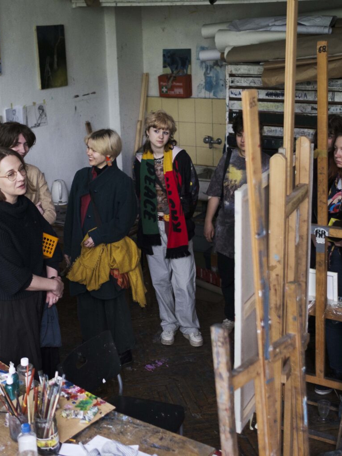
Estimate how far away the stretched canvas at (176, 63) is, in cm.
549.1
